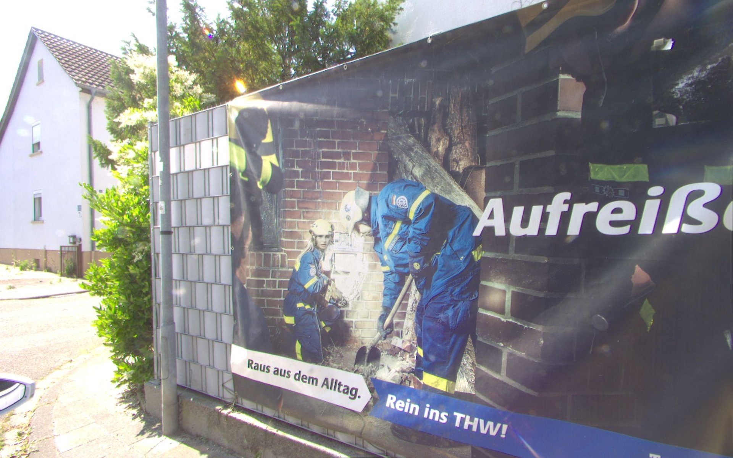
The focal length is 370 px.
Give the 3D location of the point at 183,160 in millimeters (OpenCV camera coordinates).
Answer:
(-1420, -564, 2897)

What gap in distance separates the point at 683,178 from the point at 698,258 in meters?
0.26

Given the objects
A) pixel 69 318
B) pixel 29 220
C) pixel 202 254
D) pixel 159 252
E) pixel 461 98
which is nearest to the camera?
pixel 461 98

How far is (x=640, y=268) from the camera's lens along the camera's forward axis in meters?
1.27

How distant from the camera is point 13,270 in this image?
15.1m

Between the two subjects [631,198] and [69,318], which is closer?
[631,198]

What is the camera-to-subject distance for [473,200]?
5.23ft

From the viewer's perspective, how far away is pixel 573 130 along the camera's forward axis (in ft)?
4.54

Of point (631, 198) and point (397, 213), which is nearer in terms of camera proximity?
point (631, 198)

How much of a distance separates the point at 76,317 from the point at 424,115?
8108mm

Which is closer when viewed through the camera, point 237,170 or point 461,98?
point 461,98

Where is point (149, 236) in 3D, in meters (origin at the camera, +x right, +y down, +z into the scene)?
(-1.99, 0.01, 3.44)

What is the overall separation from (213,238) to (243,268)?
395 mm

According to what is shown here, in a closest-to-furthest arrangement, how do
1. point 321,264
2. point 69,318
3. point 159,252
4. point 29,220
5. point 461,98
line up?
point 461,98 → point 321,264 → point 159,252 → point 69,318 → point 29,220

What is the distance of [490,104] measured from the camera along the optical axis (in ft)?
4.95

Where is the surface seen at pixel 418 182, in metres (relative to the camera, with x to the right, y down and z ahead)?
(0.25, -0.25, 1.80)

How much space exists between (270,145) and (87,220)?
14.4m

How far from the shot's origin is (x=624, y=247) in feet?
4.50

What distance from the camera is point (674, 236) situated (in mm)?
1277

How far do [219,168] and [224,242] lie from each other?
495mm

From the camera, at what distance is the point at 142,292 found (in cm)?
328

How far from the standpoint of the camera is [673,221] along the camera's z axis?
4.17 feet

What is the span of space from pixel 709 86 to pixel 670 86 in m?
0.11
